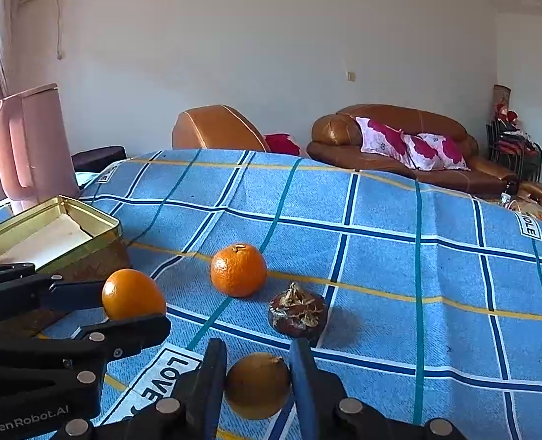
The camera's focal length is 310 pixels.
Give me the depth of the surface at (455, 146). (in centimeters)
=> Around 252.8 cm.
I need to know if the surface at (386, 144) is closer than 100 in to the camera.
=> yes
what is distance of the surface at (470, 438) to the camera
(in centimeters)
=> Roughly 11.5 cm.
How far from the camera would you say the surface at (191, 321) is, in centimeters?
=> Around 21.4 cm.
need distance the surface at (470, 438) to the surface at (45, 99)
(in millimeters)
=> Estimated: 627 mm.
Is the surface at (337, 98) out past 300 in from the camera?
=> no
